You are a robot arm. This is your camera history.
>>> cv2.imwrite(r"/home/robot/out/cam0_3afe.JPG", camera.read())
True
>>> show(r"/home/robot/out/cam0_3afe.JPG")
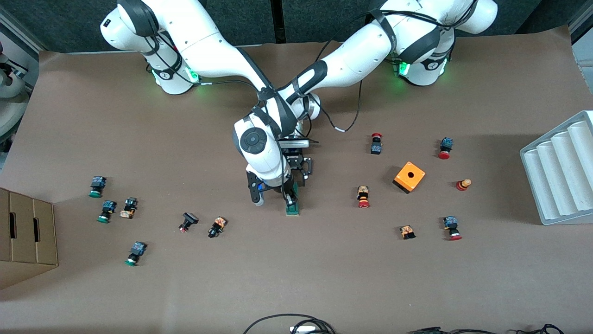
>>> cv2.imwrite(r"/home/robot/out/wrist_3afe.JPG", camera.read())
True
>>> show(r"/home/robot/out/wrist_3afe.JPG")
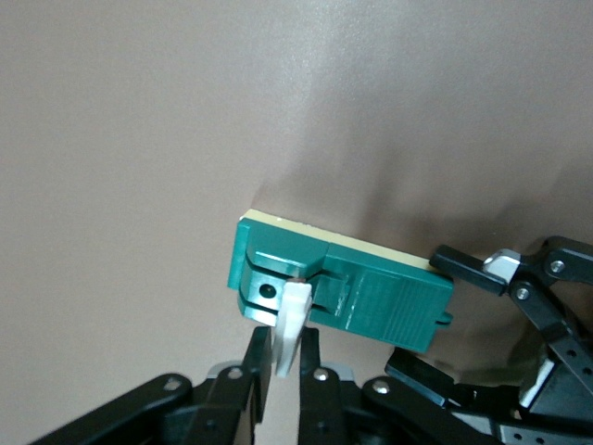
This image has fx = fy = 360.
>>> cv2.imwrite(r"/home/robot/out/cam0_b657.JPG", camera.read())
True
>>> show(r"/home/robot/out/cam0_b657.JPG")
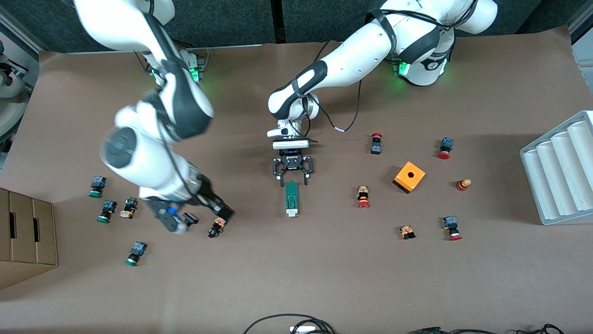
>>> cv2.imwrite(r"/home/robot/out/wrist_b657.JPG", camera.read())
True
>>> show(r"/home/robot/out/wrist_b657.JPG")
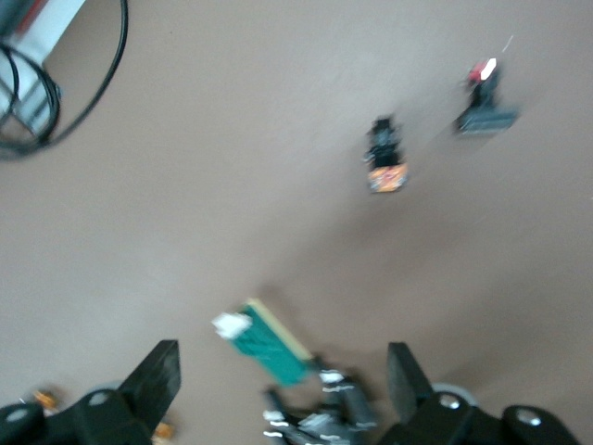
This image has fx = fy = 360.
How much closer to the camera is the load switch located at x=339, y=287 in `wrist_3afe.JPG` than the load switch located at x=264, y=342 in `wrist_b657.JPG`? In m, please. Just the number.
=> 0.257
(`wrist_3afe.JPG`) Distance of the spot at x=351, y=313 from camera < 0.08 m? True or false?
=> false
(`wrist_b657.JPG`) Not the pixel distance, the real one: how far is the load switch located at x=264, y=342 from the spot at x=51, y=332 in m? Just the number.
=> 0.348
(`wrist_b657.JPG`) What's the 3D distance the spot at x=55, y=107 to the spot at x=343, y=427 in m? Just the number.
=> 0.553
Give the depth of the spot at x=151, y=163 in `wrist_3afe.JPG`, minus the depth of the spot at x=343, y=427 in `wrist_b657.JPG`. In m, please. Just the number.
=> -0.259
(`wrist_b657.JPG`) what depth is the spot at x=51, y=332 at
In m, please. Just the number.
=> 0.540
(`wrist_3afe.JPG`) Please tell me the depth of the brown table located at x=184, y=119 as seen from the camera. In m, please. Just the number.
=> 0.206
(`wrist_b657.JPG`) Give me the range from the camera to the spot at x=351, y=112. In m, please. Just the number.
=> 0.392
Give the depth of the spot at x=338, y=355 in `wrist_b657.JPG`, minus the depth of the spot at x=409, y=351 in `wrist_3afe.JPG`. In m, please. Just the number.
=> 0.248
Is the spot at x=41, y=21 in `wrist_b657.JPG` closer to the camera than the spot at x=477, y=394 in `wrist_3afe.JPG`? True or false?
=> false
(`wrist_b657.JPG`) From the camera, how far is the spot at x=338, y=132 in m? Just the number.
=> 0.399
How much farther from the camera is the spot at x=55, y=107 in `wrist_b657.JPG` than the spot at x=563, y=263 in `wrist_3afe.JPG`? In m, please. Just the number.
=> 0.294
